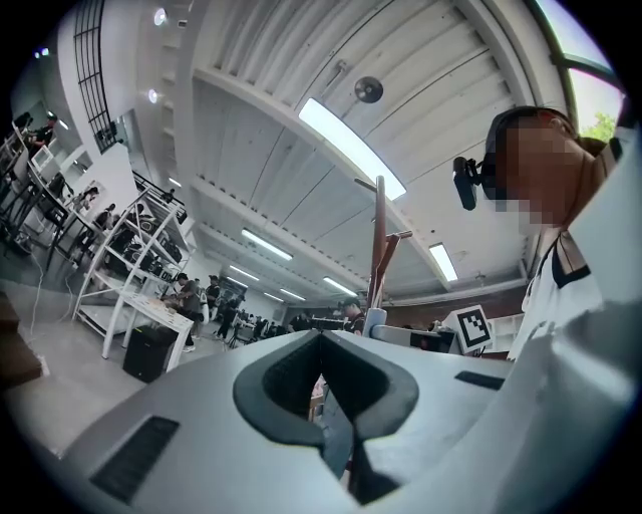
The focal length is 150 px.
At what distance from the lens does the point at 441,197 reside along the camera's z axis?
5.113 feet

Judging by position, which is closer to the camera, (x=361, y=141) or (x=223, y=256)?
(x=361, y=141)

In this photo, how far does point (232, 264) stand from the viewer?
14.762ft

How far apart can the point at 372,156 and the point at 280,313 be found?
5.574 meters

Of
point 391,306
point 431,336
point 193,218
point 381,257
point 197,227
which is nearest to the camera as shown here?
point 431,336

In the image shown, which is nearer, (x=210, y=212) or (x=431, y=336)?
(x=431, y=336)

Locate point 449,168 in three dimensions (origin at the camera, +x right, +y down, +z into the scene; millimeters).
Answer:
(1428, -985, 1233)

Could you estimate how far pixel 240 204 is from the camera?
8.756ft

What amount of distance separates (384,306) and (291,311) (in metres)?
3.290

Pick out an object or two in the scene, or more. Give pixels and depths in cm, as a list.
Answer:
- stand [377,251]: 36.5 cm

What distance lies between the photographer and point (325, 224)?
2.648 meters

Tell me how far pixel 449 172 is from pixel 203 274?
6.906 meters

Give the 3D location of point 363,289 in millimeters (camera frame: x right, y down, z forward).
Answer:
(1251, 948, 4279)

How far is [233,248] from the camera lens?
4127 millimetres

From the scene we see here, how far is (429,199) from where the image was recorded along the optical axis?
1654 mm

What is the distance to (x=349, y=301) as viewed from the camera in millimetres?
1965

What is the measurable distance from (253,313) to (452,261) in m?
5.835

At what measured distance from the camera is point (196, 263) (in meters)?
4.640
